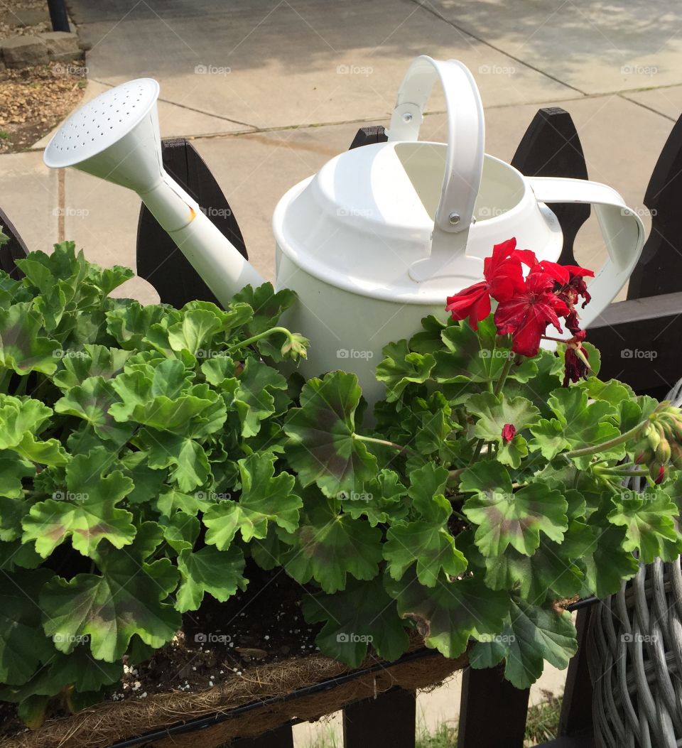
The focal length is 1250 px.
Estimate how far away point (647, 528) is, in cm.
74.0
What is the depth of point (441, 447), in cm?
78.1
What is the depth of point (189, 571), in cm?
74.2
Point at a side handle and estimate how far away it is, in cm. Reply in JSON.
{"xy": [612, 231], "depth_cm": 85.1}
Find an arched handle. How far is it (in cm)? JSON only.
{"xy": [457, 132], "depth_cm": 75.2}
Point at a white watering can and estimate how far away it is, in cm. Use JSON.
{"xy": [363, 217], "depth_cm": 79.8}
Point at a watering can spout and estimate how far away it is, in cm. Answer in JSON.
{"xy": [140, 170], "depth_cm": 80.4}
